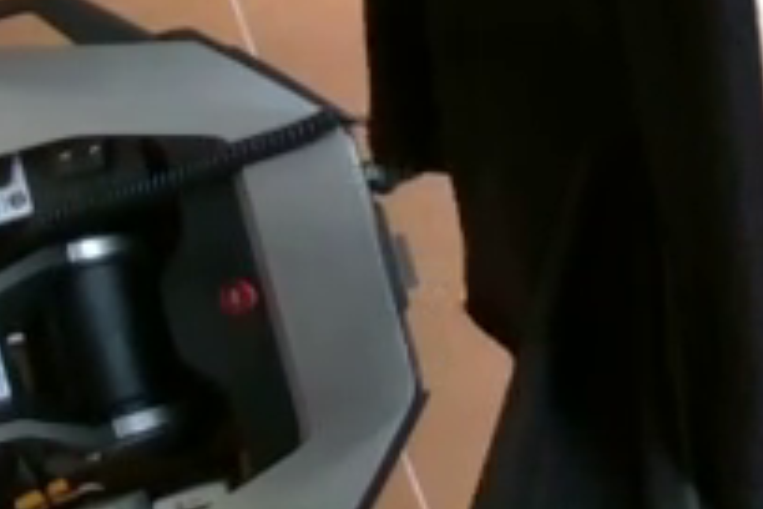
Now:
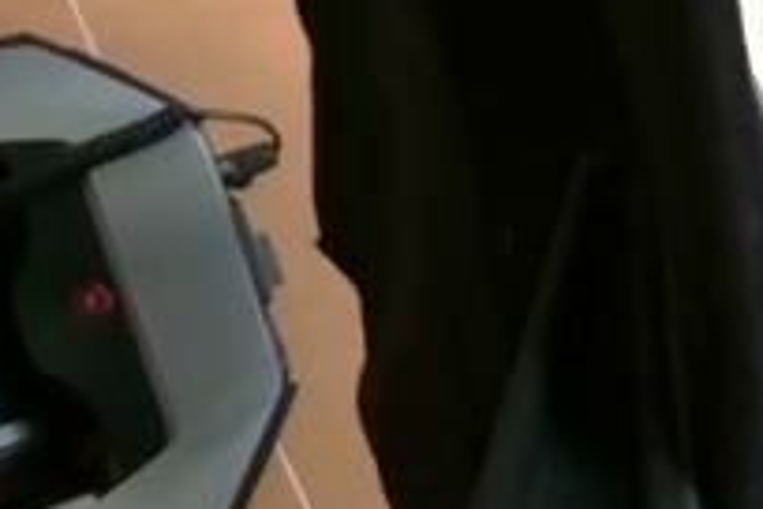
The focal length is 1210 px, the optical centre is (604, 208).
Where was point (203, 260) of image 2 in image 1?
[345, 262]
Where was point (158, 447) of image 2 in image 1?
[292, 446]
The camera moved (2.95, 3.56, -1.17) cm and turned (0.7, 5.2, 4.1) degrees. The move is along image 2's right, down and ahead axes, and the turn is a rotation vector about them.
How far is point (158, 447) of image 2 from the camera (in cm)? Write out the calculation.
Match in image 1: (292, 446)
Lens distortion: small
With the camera's turn undone = (292, 446) rotated by (-0.7, -5.2, -4.1) degrees = (190, 495)
Disparity in y = 495 - 447 = 48 px
Pixels from centre = 495 - 208 = 287 px
Depth = (focal length · move down - pixels from centre · move ahead) / disparity = (1210 · 3.56 - 287 · (-1.17)) / 48 = (4307.6 - (-335.79)) / 48 = 4643.39 / 48 = 96.7 cm
